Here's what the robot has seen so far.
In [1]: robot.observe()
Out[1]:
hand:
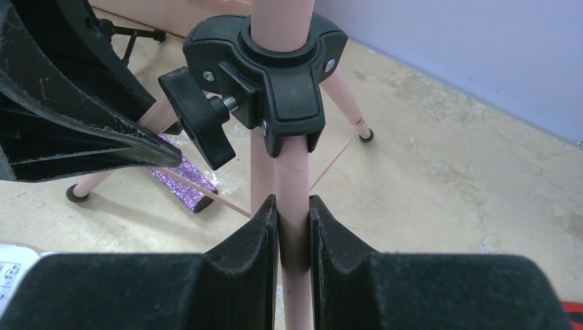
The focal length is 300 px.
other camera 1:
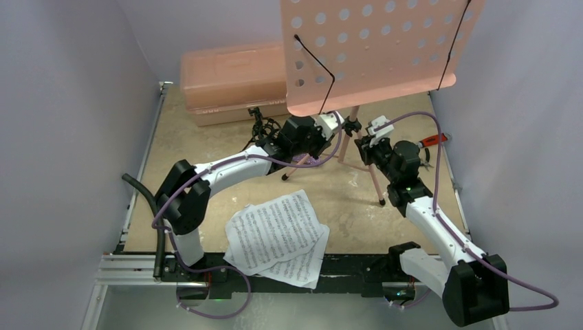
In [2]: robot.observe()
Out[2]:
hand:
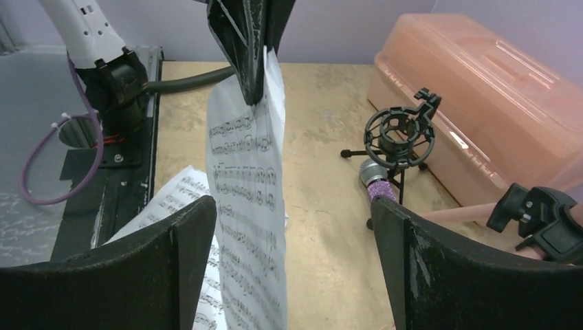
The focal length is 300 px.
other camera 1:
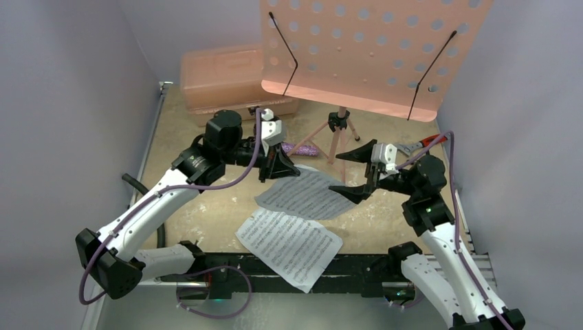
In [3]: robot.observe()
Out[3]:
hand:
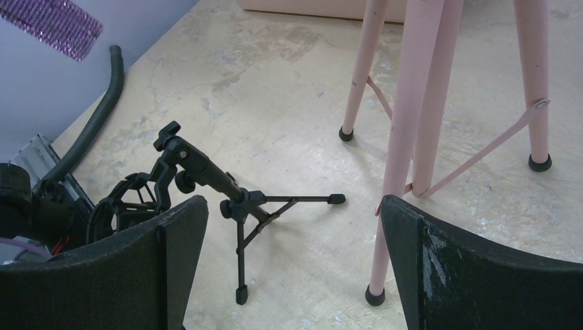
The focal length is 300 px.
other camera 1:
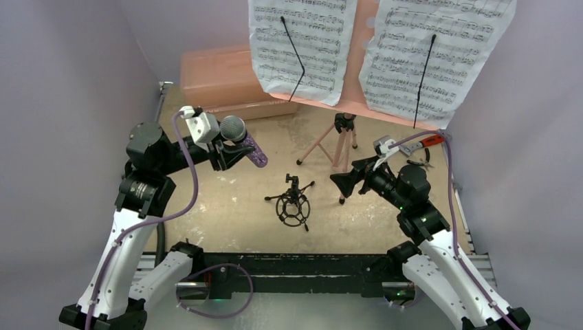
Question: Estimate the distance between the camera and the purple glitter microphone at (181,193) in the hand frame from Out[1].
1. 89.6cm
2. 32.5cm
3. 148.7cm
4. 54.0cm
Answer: 2

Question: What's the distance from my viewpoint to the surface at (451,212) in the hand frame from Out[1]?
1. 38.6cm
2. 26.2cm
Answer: 1

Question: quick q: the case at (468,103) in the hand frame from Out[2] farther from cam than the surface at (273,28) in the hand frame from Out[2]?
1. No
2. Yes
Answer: 2

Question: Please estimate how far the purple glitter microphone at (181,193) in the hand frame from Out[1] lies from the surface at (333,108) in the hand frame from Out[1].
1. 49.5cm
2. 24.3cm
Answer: 2

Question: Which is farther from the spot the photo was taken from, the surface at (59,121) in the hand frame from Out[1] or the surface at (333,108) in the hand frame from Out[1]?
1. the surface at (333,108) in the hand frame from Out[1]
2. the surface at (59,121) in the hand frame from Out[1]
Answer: 1

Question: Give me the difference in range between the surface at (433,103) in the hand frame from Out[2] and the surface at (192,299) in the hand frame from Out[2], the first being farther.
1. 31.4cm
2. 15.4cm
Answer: 1

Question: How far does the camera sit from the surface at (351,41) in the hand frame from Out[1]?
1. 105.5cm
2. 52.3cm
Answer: 2

